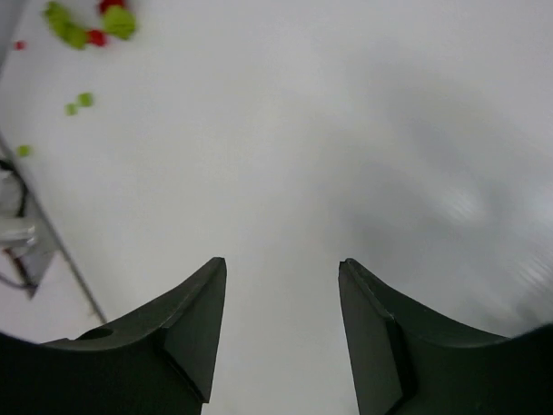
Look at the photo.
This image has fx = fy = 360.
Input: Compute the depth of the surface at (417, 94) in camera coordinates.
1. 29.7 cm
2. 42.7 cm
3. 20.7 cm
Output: 1. 29.7 cm
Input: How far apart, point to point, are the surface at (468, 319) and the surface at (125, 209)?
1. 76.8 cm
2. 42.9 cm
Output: 2. 42.9 cm
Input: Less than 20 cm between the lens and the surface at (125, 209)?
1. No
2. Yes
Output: 1. No
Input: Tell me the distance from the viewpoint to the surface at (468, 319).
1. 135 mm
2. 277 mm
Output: 2. 277 mm
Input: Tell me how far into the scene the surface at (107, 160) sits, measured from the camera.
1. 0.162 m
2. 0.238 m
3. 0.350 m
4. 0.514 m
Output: 4. 0.514 m
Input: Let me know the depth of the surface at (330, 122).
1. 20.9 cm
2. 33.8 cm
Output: 2. 33.8 cm
